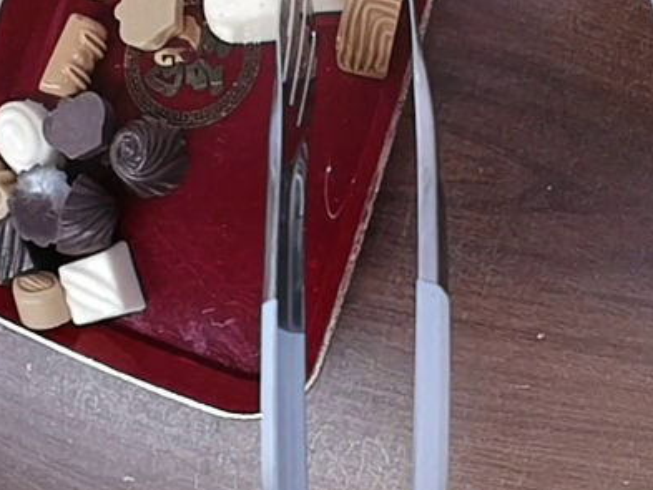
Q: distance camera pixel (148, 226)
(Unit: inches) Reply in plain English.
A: Pixel (148, 226) is at a depth of 8.1 inches.
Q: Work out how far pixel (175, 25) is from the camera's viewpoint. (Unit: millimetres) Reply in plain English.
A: Pixel (175, 25) appears at a camera distance of 187 millimetres.
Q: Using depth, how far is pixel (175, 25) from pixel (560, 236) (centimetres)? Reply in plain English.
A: The vector from pixel (175, 25) to pixel (560, 236) has a length of 16.1 centimetres.
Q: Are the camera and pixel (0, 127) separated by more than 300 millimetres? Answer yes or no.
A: No
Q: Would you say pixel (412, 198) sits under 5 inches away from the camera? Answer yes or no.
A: No
